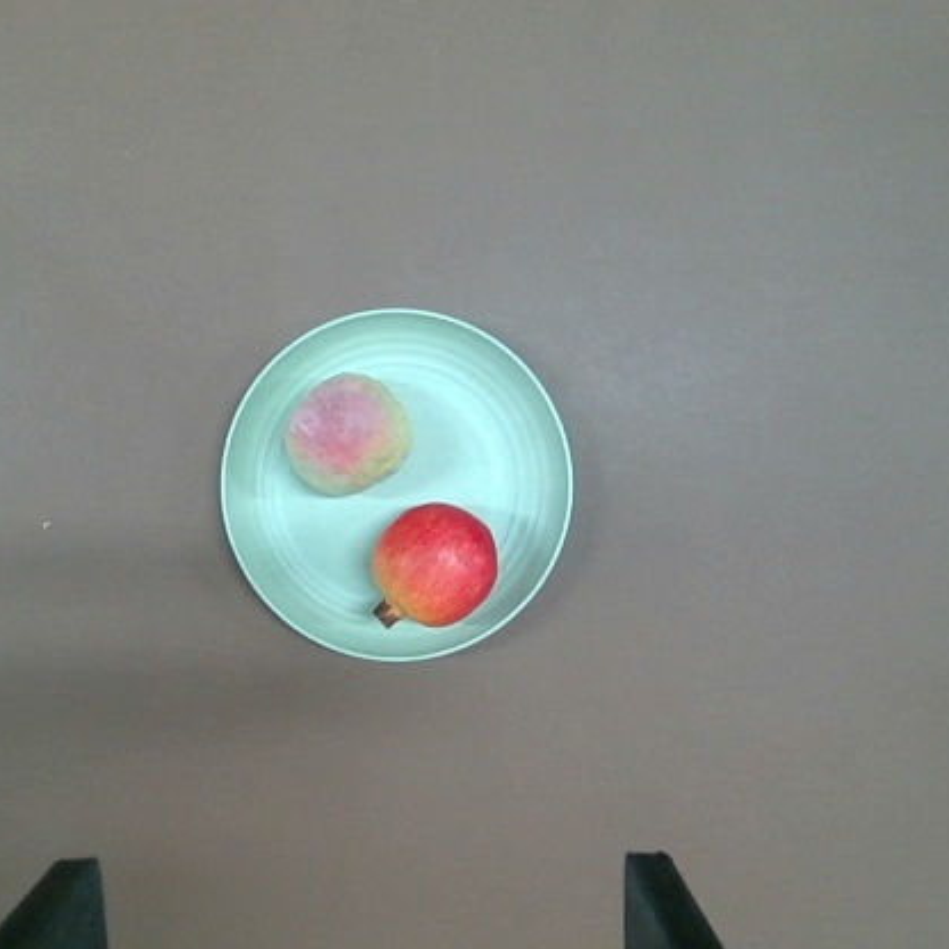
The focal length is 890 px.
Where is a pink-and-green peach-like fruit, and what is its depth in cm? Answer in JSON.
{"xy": [350, 434], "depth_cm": 52.0}
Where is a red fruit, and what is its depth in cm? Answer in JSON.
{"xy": [434, 560], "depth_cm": 52.4}
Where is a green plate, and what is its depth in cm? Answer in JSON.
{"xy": [491, 450], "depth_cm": 58.3}
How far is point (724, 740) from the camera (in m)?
0.608
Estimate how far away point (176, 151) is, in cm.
56.6
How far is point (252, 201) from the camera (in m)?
0.570
